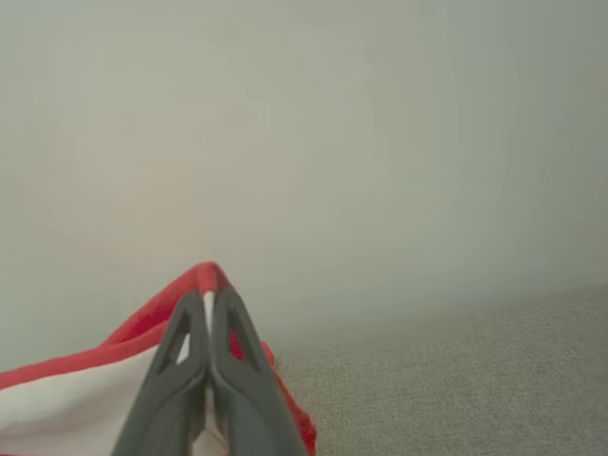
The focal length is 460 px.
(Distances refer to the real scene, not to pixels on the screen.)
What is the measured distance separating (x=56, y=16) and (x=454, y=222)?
40.3 centimetres

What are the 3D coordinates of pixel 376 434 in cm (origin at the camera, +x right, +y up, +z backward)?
(4.3, -11.8, -25.8)

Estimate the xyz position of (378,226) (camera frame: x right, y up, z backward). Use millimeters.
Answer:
(71, 0, -463)

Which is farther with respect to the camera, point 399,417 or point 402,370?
point 402,370

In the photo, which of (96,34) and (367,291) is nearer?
(96,34)

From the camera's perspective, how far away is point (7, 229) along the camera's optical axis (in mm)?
458

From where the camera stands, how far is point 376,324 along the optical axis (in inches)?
19.55

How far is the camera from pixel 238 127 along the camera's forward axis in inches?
16.88

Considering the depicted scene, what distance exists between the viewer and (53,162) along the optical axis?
43.4cm

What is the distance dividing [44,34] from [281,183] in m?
0.250

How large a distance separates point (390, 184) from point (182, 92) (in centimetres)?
20.7

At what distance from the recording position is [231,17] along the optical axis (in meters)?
0.397

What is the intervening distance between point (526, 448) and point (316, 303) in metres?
0.277

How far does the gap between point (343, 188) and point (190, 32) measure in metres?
0.191

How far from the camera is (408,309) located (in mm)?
492

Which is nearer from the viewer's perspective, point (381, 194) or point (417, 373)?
point (417, 373)

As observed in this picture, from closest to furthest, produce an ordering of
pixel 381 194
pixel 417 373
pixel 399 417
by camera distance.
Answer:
pixel 399 417 < pixel 417 373 < pixel 381 194

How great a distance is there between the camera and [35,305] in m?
0.491

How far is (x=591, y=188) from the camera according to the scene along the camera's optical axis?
0.452 metres

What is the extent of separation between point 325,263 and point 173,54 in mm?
241

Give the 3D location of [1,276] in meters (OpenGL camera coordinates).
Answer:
(-0.347, -0.052, -0.477)

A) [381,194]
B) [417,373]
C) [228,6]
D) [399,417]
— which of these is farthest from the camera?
[381,194]

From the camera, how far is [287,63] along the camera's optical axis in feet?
1.349
